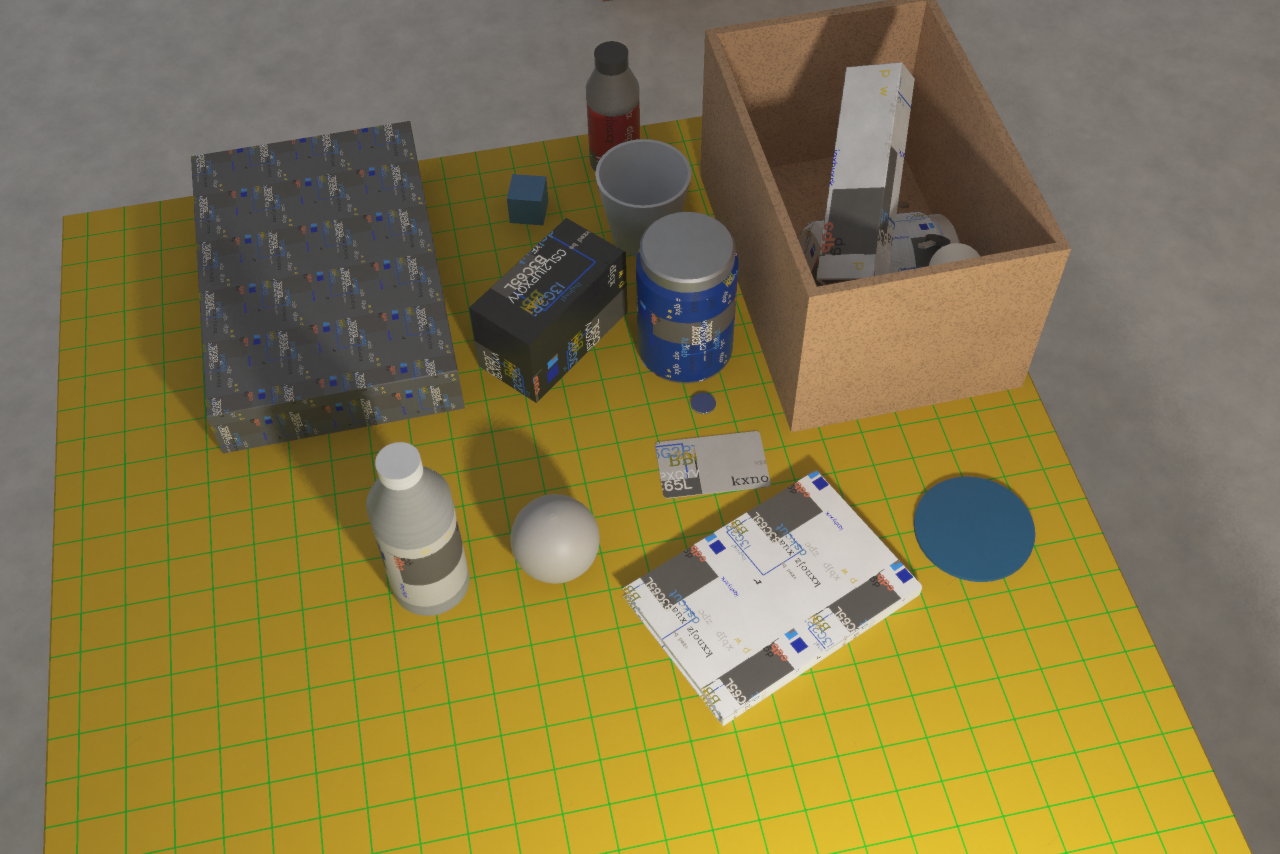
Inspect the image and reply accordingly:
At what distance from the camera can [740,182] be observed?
115.8 centimetres

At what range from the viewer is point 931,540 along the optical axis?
42.76 inches

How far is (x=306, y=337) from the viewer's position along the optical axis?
1146 millimetres

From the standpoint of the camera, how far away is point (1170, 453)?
1.968 m

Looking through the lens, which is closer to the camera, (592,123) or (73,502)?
(73,502)

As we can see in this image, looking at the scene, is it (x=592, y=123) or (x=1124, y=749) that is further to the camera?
(x=592, y=123)

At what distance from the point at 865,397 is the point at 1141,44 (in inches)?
64.02

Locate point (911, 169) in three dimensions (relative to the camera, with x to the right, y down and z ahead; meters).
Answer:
(0.253, -0.240, 1.314)

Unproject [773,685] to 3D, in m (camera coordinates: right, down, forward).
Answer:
(0.095, 0.185, 1.009)

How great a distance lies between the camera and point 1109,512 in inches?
75.36

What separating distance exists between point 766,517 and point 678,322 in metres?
0.167

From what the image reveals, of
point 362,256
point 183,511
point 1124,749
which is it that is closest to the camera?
point 1124,749

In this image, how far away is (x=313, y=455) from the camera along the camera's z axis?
1143 millimetres

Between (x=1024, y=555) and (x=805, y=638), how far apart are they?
7.41 inches

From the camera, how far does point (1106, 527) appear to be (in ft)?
6.236

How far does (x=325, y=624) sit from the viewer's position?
1055 millimetres

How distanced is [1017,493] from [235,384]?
625 mm
